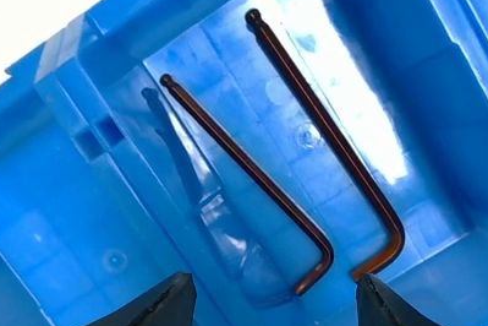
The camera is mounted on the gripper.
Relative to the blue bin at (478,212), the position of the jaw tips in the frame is lower.
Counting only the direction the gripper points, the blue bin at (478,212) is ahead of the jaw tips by 4.4 in.
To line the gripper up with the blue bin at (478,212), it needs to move 4.6 in to the right.
